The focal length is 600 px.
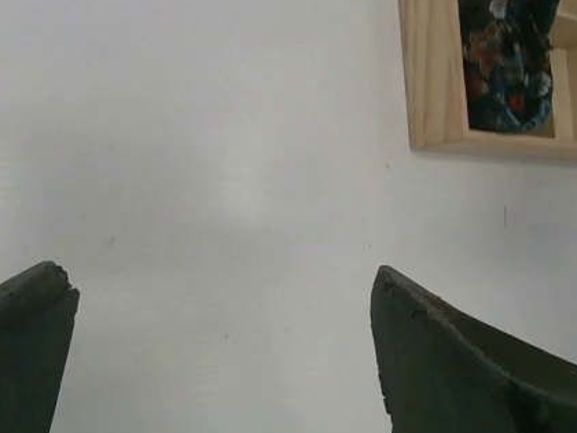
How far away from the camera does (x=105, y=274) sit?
0.31m

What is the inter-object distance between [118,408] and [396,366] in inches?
8.96

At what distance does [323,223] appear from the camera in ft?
1.32

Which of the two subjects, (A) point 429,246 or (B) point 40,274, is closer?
(B) point 40,274

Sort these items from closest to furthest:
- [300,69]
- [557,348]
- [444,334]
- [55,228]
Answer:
[444,334]
[55,228]
[300,69]
[557,348]

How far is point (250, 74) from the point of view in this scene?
14.87 inches

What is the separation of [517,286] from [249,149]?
11.00 inches

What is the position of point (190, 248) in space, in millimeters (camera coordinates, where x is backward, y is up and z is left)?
(-342, -18, 58)

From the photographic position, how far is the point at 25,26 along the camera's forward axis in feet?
0.97

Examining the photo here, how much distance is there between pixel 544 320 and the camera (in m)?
0.54

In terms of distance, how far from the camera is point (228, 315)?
1.160ft

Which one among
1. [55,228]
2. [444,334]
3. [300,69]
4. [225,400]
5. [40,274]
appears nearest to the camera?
[444,334]

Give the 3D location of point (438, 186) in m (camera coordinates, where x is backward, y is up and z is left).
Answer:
(-0.472, 0.024, -0.115)

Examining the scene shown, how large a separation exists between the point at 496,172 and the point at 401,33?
0.14 metres

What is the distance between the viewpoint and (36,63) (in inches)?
11.75

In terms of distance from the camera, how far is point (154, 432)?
0.32 m

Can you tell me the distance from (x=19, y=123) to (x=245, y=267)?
0.502 feet

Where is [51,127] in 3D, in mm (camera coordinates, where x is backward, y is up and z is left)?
(-300, 47, 124)

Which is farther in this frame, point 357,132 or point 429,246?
point 429,246

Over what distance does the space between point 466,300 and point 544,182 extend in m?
0.15

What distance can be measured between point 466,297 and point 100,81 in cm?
32.0

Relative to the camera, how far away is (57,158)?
0.988ft
